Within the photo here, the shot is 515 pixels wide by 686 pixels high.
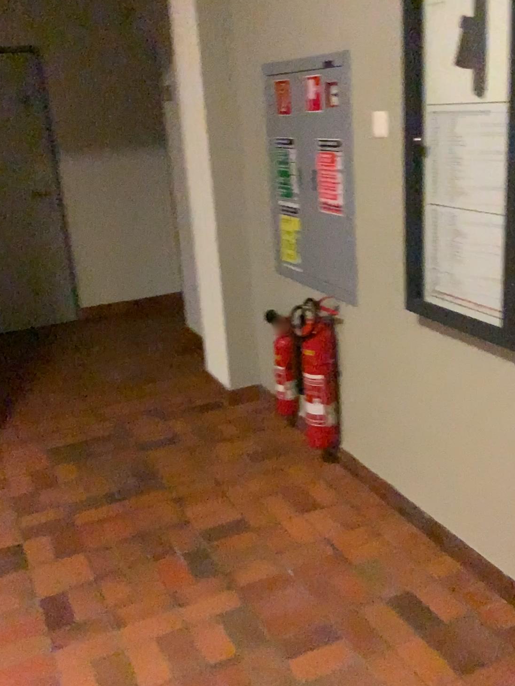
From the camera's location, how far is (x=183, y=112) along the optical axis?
12.6ft

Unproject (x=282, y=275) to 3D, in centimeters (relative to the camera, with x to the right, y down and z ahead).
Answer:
(12, -33, 365)

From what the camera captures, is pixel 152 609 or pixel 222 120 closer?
pixel 152 609

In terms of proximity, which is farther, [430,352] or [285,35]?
[285,35]

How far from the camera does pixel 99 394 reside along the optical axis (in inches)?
173

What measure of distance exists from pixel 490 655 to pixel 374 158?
167 centimetres

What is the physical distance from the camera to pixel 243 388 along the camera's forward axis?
416 centimetres

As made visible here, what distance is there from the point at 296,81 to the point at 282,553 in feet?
6.25

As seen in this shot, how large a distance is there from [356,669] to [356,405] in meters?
1.19

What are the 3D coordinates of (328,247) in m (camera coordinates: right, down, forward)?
(0.30, -0.40, 3.12)

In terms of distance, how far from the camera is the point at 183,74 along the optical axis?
371 centimetres

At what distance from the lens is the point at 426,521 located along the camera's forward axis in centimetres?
281

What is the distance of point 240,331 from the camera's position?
159 inches

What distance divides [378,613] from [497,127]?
1533 millimetres

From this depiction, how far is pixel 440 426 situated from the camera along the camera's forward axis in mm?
2580

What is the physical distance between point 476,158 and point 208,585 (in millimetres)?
1655

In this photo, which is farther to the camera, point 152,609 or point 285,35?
point 285,35

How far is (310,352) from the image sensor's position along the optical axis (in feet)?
10.6

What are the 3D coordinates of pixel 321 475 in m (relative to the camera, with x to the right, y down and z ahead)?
(0.28, 0.59, 3.30)

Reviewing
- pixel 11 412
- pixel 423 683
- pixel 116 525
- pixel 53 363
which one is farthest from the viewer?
pixel 53 363

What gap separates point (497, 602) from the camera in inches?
93.5

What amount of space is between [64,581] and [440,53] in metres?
2.16

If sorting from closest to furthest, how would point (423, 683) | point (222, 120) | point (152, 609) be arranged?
point (423, 683)
point (152, 609)
point (222, 120)
